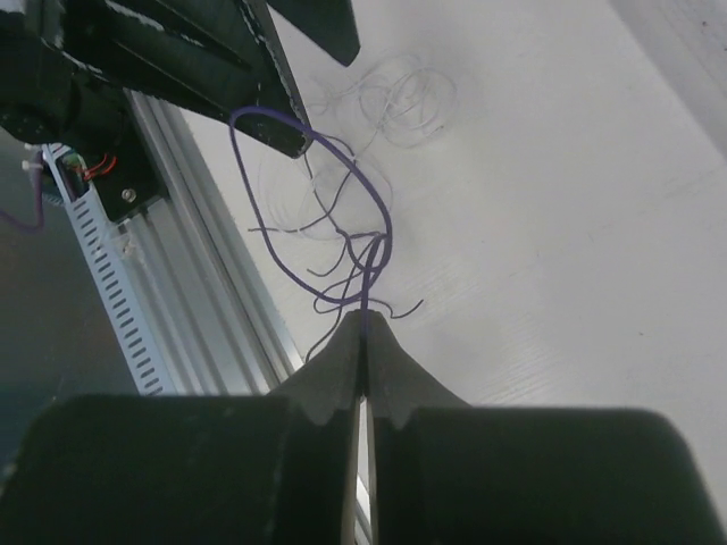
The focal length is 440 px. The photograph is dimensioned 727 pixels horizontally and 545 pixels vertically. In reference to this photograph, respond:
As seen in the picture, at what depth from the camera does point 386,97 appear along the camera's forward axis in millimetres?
411

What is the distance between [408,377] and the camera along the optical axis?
9.2 centimetres

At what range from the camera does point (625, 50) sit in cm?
36.8

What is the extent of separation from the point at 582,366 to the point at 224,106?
32.6 cm

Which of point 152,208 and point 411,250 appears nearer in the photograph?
point 411,250

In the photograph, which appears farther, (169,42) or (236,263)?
(236,263)

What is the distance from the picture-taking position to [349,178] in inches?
16.14

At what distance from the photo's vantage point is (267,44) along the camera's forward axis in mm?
132

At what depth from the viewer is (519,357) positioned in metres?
0.362

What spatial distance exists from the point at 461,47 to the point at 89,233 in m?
0.420

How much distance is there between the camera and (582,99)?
1.220 feet

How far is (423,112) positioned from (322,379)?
1.182 ft

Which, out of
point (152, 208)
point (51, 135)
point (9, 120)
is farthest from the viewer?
point (152, 208)

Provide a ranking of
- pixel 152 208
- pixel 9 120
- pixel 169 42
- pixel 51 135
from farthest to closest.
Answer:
pixel 152 208, pixel 51 135, pixel 9 120, pixel 169 42

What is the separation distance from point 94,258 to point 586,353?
0.482m

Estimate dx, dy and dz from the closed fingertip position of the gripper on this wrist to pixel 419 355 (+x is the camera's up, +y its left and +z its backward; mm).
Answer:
(-49, -48, -231)

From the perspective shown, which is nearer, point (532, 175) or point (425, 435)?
point (425, 435)

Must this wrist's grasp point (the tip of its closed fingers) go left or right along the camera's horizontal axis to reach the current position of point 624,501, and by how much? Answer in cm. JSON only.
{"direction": "right", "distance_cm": 1.9}

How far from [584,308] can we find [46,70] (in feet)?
1.552

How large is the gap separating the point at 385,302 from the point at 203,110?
266mm

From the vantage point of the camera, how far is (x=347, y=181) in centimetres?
41.1

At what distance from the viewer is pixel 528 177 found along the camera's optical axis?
1.229ft

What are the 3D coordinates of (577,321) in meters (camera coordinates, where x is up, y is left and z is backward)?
(-0.035, -0.171, -0.355)

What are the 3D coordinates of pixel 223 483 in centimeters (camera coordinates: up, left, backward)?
(-1.4, 1.0, -3.0)

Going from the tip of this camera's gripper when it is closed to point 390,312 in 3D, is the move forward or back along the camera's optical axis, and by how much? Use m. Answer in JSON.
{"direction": "forward", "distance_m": 0.240}

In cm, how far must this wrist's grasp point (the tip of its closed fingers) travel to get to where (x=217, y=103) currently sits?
8.9

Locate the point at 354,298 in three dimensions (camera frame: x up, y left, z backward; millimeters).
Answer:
(-18, 9, -397)
